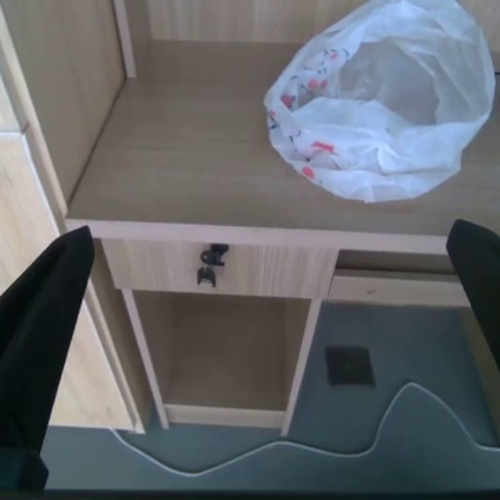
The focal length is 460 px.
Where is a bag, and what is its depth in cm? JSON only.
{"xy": [370, 122], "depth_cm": 49.5}
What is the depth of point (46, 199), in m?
0.484
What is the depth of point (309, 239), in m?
0.503
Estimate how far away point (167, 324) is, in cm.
90.6
